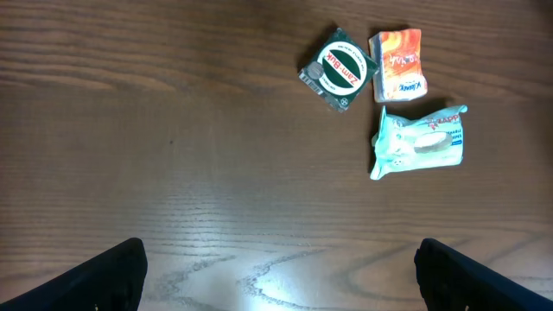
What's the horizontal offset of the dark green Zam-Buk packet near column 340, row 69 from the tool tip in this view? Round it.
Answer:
Right by 7 cm
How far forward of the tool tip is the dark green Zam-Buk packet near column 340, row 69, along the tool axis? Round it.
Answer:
24 cm
